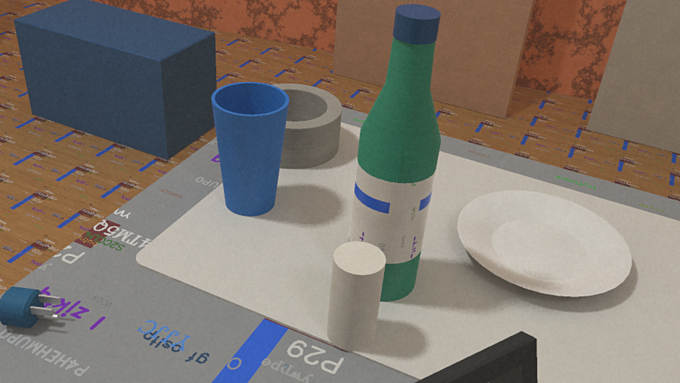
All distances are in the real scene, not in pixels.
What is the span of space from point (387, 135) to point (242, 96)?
0.20 m

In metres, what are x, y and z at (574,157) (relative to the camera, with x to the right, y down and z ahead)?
(0.852, -0.123, 2.455)

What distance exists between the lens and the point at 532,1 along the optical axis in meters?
2.41

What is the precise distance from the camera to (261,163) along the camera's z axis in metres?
0.60

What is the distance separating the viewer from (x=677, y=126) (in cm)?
249.1

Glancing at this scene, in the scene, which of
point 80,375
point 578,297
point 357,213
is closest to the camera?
point 80,375

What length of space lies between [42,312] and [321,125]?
32.1cm

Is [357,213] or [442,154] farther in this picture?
[442,154]

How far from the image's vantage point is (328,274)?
0.57 meters

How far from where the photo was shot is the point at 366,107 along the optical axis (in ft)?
8.74

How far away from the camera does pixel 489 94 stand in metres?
2.64

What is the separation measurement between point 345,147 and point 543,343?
12.64 inches

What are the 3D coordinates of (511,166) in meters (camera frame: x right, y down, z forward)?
(0.191, -0.028, 0.752)

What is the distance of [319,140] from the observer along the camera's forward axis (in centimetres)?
69.9

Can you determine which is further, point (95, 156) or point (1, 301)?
point (95, 156)

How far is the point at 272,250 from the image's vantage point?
59.3 cm

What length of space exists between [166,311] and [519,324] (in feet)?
0.92

